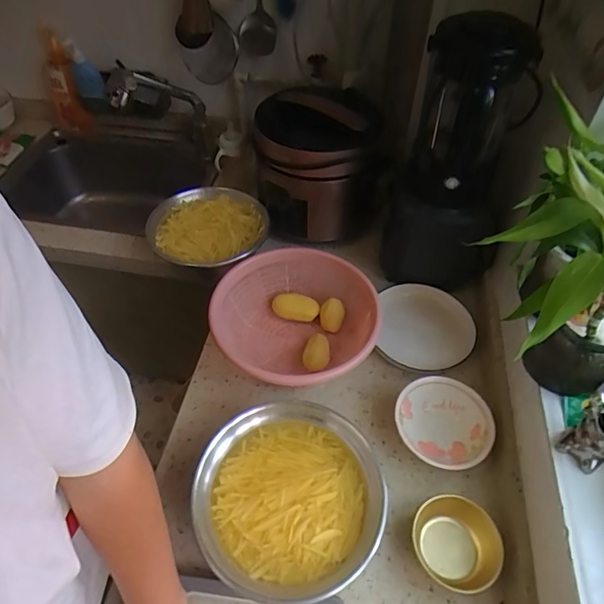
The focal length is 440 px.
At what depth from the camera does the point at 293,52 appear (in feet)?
3.350

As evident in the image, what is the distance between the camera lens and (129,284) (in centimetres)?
101.8

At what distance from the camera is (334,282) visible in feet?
2.702

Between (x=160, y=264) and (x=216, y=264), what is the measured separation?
178 millimetres

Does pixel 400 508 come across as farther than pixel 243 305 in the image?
No

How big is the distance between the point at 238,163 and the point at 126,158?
0.476 meters

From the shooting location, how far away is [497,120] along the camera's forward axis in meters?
0.742

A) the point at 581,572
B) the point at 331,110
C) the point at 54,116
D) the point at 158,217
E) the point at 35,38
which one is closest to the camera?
the point at 581,572

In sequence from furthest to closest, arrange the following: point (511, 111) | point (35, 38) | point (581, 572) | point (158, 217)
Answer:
1. point (35, 38)
2. point (158, 217)
3. point (511, 111)
4. point (581, 572)

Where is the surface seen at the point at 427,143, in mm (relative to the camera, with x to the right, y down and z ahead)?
(255, -323, 903)

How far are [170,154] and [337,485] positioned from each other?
1.040 metres

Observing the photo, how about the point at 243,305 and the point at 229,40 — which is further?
the point at 229,40

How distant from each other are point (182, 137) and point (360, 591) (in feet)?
3.808

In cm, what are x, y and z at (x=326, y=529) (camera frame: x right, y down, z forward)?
(3.2, 29.9, 58.5)

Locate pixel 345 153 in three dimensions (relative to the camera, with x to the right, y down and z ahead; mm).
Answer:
(79, -273, 814)

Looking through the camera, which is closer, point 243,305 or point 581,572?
point 581,572

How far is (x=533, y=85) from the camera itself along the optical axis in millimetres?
653

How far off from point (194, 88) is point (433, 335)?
809 mm

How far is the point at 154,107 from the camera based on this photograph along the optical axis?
1.141 m

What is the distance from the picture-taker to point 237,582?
0.528 m

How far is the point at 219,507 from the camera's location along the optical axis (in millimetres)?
605

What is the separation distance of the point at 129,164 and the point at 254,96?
435 mm

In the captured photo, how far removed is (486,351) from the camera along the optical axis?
812 millimetres
